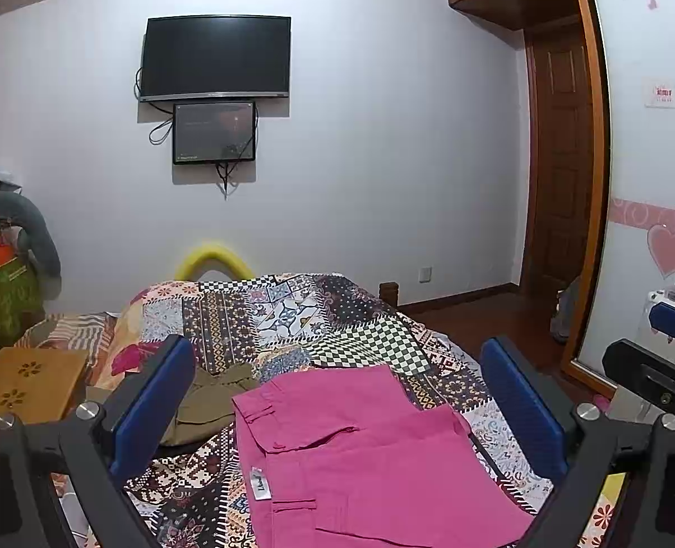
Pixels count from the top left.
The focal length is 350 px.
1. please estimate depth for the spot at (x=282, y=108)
About 5.1 feet
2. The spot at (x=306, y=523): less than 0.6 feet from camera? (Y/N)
N
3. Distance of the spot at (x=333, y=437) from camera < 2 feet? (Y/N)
Y
